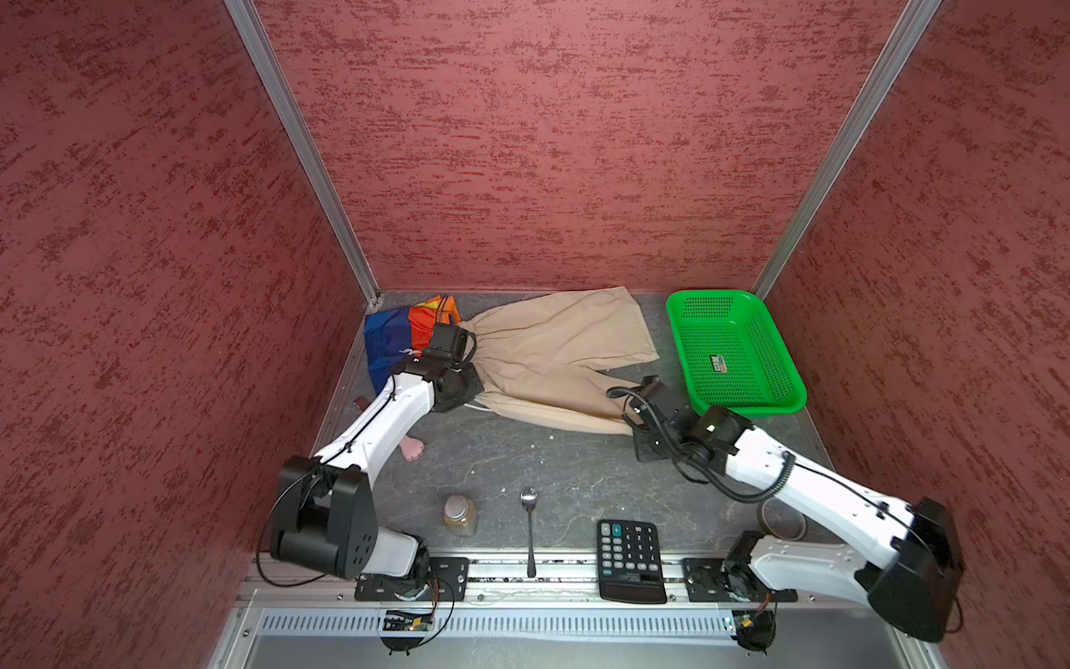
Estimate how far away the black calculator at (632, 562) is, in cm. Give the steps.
Physical size ≈ 11.9 cm
Opposite edges: (600, 562), (663, 562)
Size in the image = 663 - 600 = 63 px
Focal length ≈ 400 px
Distance = focal length × physical size / size in the image = 400 × 11.9 / 63 = 75.6 cm
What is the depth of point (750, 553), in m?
0.649
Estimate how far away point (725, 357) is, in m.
1.086
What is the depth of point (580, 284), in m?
1.251
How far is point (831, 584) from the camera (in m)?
0.527
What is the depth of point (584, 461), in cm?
90.7
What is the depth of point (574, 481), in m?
0.875
